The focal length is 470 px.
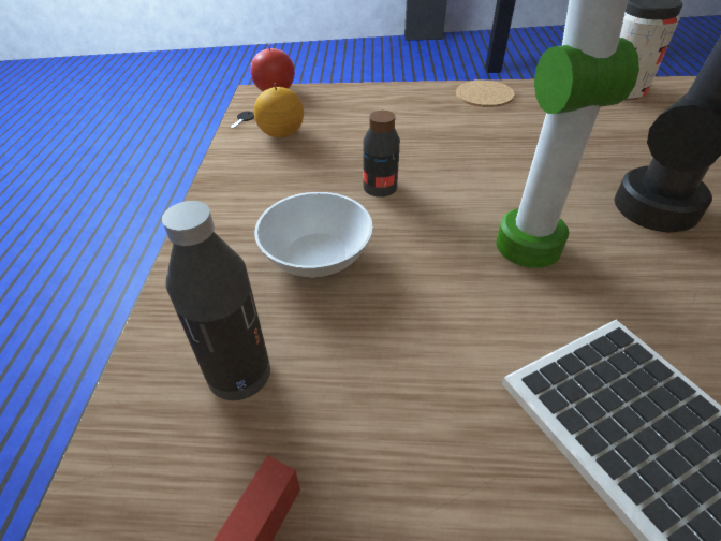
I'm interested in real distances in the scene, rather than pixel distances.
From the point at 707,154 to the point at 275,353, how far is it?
46.0cm

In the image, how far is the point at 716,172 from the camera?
0.64 metres

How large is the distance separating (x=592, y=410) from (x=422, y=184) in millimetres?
346

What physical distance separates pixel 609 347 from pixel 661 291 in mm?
118

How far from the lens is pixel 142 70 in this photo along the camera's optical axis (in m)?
2.52

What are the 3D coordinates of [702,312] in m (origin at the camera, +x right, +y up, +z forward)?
(0.323, -0.040, 0.470)

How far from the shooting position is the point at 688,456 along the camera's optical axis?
353 mm

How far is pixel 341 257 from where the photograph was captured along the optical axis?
520mm

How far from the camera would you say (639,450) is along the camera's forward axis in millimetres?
356

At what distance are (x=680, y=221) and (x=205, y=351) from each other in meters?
0.51

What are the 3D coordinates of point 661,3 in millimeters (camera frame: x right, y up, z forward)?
(426, 380, 702)

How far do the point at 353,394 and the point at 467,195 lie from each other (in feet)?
1.04

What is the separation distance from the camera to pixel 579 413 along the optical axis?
379 millimetres

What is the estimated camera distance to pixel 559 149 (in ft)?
1.40

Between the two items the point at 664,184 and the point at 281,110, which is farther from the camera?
the point at 281,110

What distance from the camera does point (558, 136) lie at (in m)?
0.42

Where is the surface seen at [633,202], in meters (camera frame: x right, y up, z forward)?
(0.305, 0.077, 0.552)

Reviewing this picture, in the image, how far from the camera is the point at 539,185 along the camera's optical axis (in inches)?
18.09

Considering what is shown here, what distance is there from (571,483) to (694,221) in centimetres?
35.2
